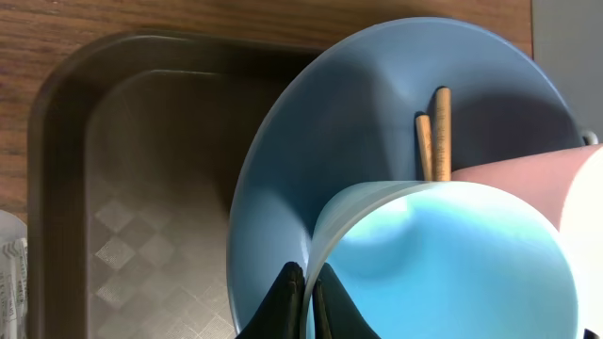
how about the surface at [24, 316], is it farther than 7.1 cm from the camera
yes
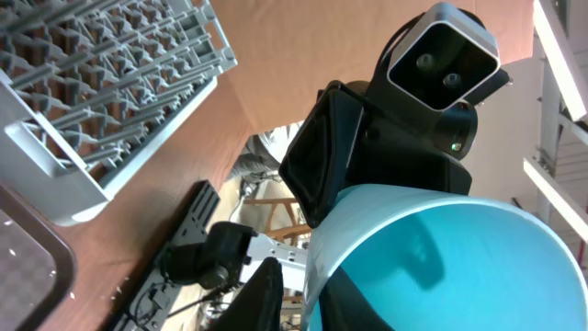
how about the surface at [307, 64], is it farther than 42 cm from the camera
yes
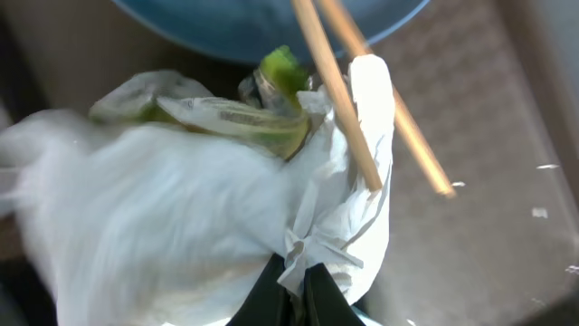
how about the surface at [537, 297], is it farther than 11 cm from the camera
yes
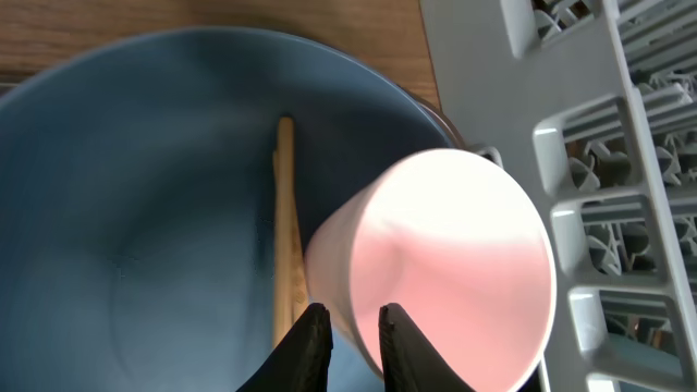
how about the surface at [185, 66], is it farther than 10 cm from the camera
yes
